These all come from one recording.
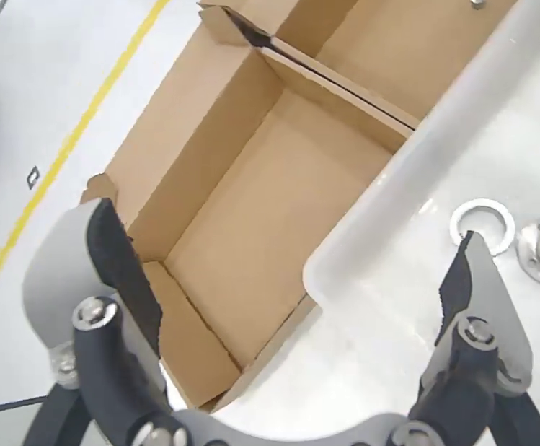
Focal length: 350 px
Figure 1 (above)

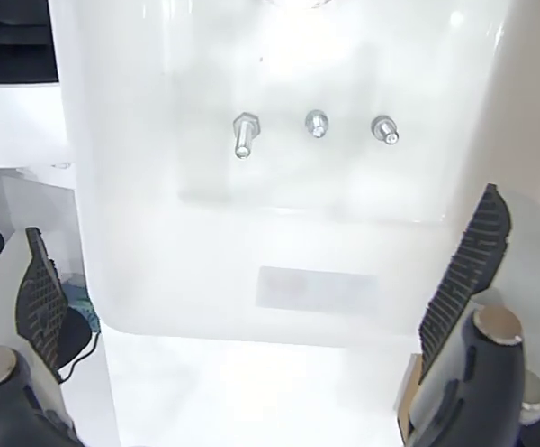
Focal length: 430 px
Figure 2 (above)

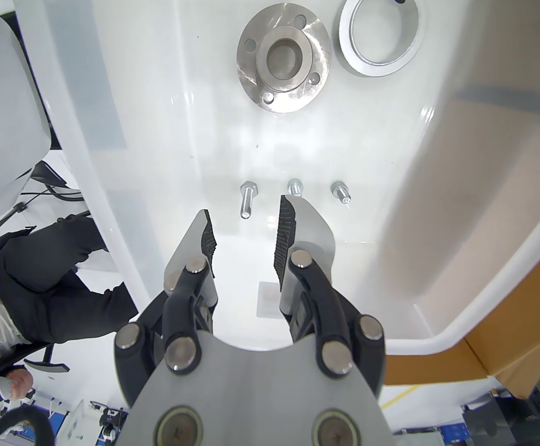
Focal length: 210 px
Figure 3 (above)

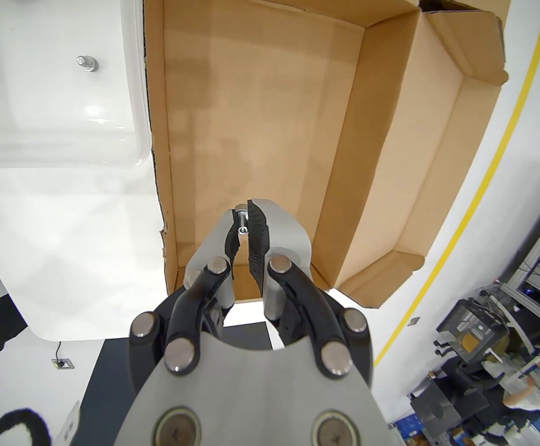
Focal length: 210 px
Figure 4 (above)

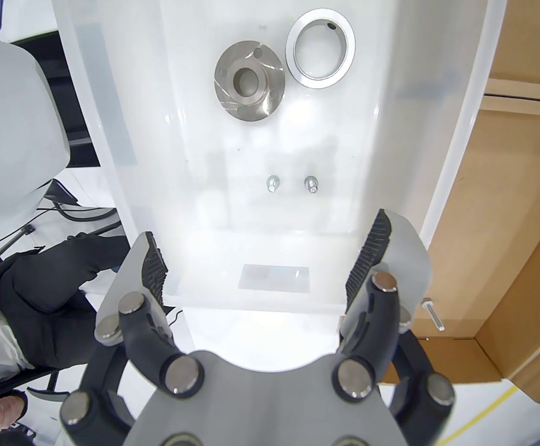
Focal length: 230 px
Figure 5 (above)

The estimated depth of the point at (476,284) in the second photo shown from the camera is 9 centimetres.
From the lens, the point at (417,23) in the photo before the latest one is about 16 centimetres away.
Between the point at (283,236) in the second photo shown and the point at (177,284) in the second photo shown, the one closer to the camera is the point at (177,284) in the second photo shown.
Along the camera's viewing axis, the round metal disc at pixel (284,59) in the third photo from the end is 11 centimetres out.
